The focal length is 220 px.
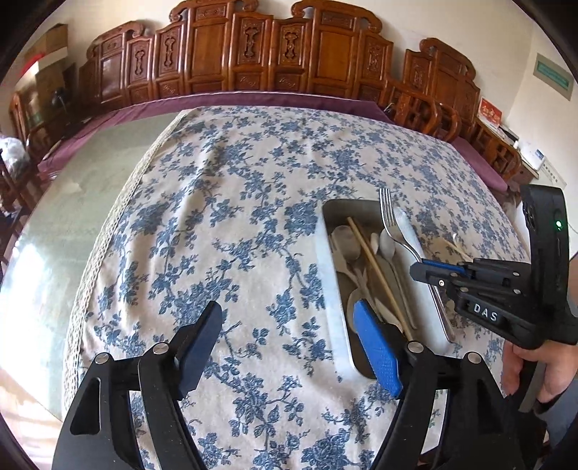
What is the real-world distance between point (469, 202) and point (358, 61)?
1.05m

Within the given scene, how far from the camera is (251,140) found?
17.08 inches

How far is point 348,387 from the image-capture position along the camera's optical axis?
19.1 cm

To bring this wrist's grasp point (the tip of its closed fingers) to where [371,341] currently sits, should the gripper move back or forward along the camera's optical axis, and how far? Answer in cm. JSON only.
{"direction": "back", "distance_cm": 4.3}

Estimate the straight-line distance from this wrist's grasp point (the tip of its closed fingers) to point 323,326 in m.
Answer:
0.12

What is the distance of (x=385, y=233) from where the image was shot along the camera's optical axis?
0.942ft

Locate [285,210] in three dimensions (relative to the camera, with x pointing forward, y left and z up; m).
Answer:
(0.321, 0.005, 0.052)

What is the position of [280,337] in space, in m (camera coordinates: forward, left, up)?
(0.218, 0.008, -0.095)

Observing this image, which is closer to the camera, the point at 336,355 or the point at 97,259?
the point at 336,355

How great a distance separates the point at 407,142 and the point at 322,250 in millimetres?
534

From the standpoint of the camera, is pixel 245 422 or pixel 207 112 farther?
pixel 207 112

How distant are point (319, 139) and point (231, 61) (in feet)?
3.12

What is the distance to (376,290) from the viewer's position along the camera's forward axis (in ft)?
0.84

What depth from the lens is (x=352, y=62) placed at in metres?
0.90

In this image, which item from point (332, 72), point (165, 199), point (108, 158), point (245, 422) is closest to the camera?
point (245, 422)

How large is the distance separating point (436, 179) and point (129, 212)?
2.147 ft

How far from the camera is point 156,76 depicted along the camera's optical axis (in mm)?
852

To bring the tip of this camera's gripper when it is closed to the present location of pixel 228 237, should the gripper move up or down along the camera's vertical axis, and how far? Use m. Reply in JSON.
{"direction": "up", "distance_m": 0.046}

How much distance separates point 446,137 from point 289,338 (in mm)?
1030

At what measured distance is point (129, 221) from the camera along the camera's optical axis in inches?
10.91

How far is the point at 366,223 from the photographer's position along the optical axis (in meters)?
0.30

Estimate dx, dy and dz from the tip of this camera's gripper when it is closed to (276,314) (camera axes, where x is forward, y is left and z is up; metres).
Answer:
(0.102, 0.013, -0.039)

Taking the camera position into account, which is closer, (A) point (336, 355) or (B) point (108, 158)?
(A) point (336, 355)

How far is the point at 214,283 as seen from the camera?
0.24m

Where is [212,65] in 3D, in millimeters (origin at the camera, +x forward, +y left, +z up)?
(880, 426, 1004)

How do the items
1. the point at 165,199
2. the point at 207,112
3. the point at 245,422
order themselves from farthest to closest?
the point at 207,112 > the point at 165,199 > the point at 245,422

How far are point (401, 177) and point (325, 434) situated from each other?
1.541ft
